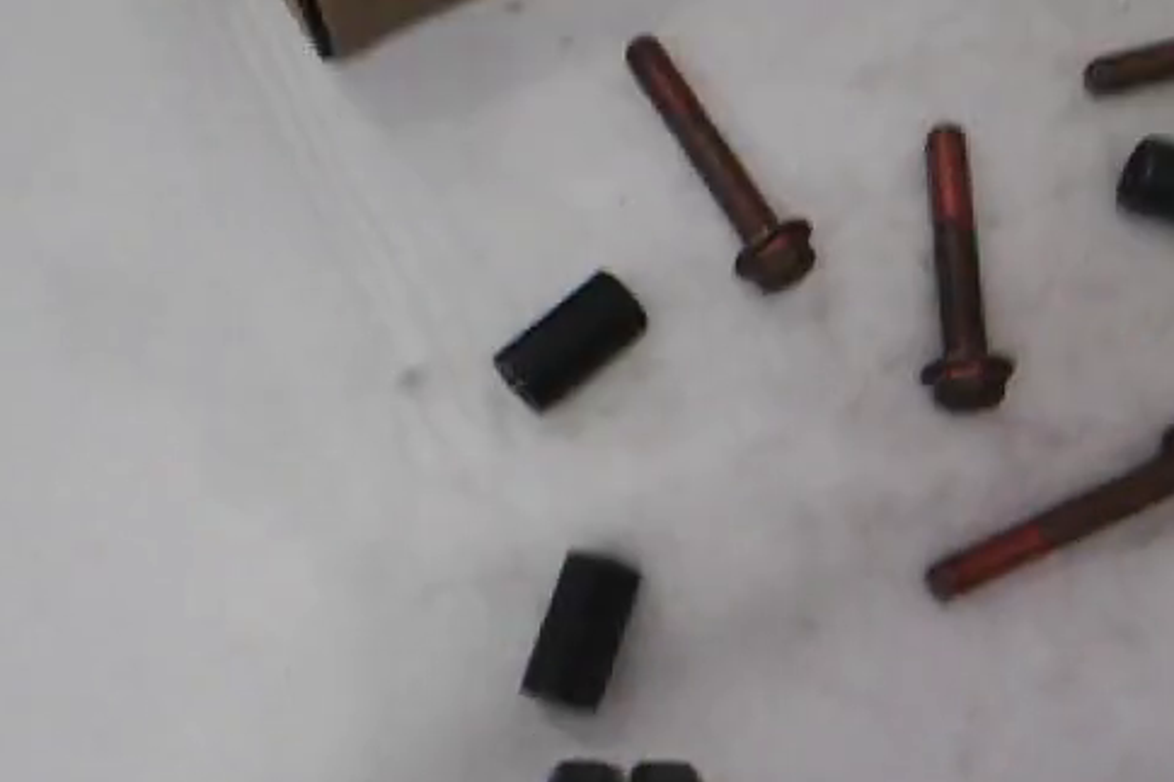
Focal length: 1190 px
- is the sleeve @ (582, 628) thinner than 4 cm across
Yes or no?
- yes
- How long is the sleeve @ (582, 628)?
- It's about 3.7 cm long.
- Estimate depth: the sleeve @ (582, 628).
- Roughly 27.1 cm.
